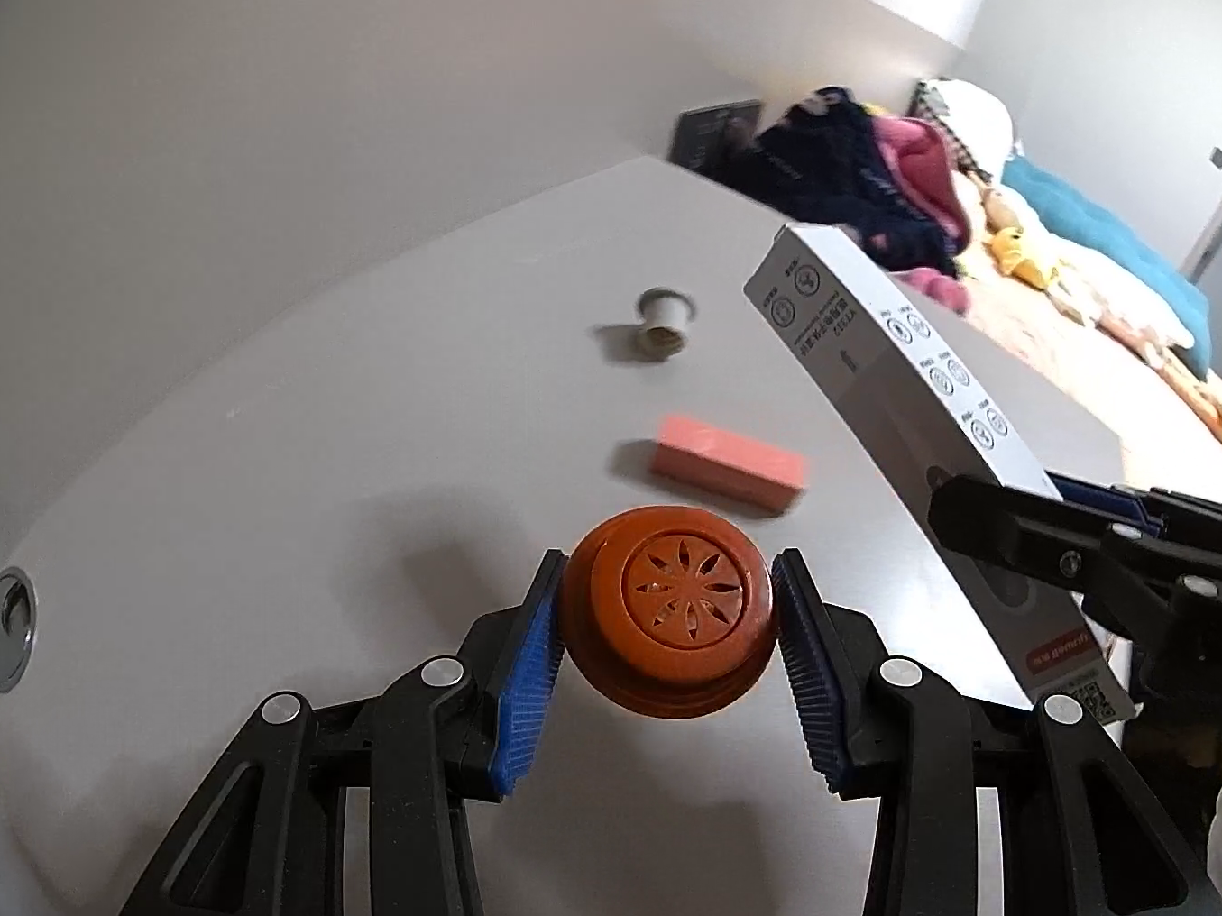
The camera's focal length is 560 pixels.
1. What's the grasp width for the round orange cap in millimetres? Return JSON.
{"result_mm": 39}
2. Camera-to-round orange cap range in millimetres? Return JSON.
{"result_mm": 95}
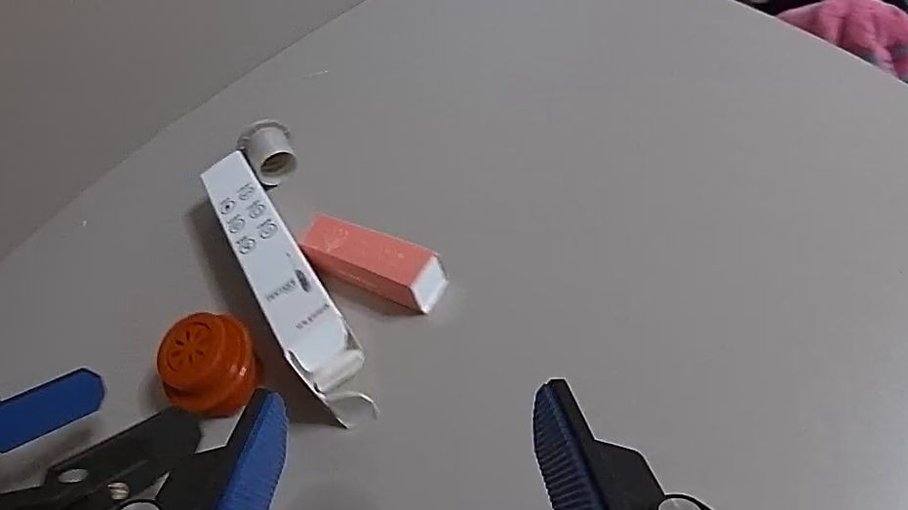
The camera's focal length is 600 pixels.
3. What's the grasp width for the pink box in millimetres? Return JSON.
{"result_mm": 24}
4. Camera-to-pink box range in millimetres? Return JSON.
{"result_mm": 236}
